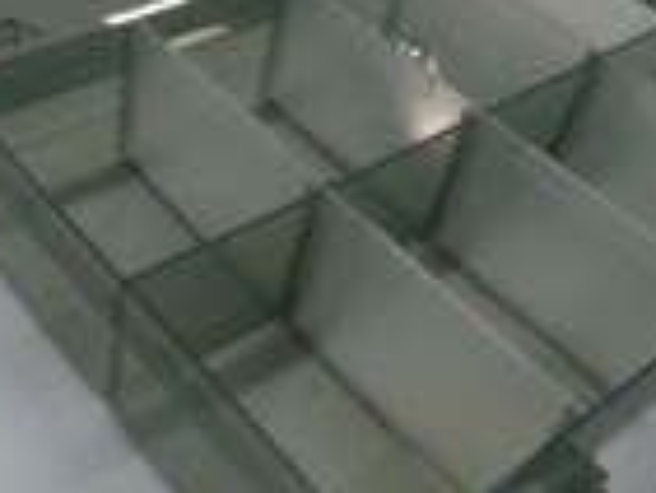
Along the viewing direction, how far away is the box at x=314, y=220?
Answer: 0.204 m
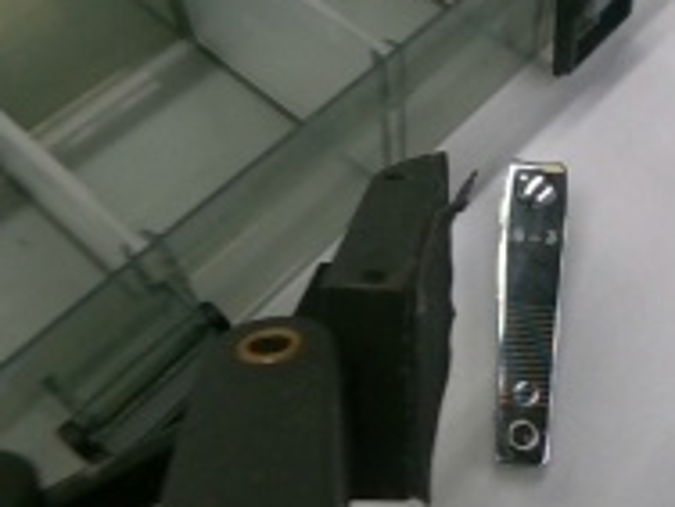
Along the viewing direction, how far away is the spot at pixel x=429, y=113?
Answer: 0.150 m
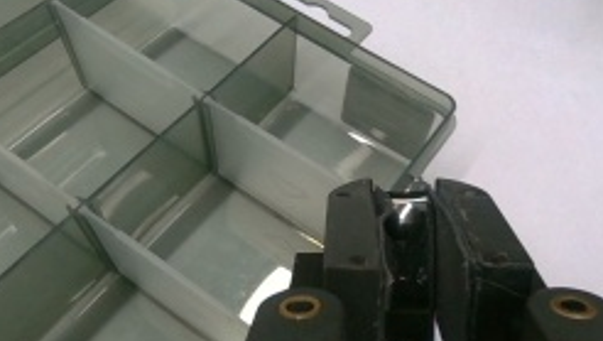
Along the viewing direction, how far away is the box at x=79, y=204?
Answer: 0.144 m
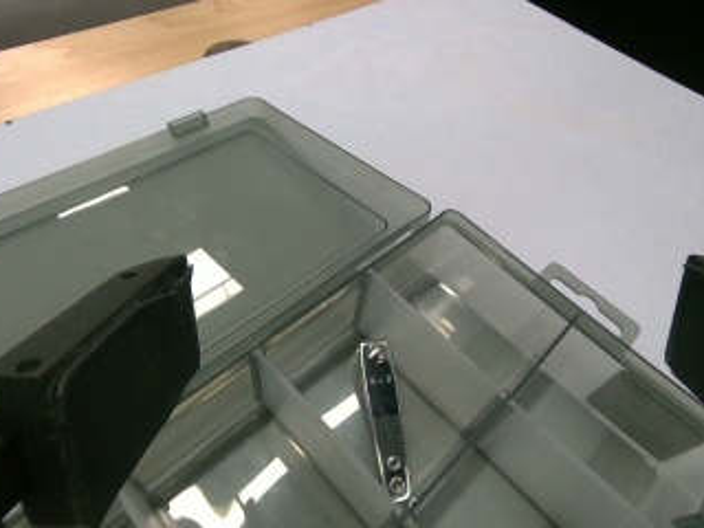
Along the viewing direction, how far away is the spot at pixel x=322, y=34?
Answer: 0.345 m
